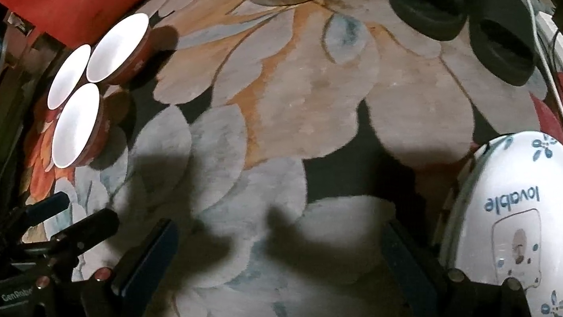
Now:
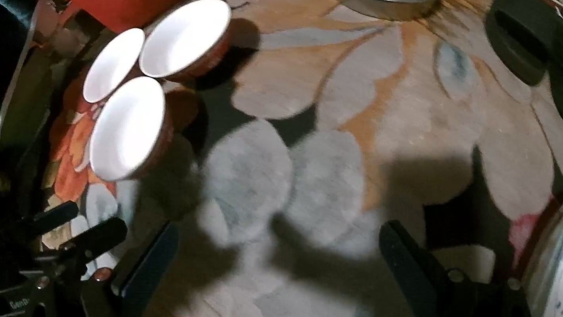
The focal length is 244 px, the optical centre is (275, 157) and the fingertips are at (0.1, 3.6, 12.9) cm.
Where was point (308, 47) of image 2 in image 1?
[211, 41]
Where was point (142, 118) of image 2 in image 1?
[85, 115]
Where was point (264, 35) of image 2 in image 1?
[181, 37]
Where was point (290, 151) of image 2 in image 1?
[190, 127]
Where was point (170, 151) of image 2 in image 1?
[110, 141]
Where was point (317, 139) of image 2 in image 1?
[210, 114]
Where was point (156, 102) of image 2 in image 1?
[95, 101]
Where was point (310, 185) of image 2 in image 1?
[203, 151]
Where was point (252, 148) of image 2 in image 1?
[164, 128]
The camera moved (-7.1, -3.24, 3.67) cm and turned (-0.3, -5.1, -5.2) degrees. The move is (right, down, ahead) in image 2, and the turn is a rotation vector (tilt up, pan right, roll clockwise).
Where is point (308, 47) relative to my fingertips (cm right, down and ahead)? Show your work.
Match in image 1: (211, 41)
Lens distortion: too large to triangulate
Depth by eye ≈ 22.5 cm
Right of the camera ≈ 3.3 cm
Down from the camera ≈ -11.0 cm
Offset = (right, down, depth) - fingertips = (3.3, -11.0, 22.5) - (0.1, 3.6, 12.9) = (3.2, -14.6, 9.6) cm
Between the fingers? no
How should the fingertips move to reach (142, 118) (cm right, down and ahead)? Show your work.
Match in image 1: (85, 115)
Lens distortion: too large to triangulate
Depth by eye ≈ 22.3 cm
Right of the camera ≈ -13.7 cm
Down from the camera ≈ -4.0 cm
Offset = (right, down, depth) - fingertips = (-13.7, -4.0, 22.3) - (0.1, 3.6, 12.9) = (-13.8, -7.6, 9.4) cm
Between the fingers? no
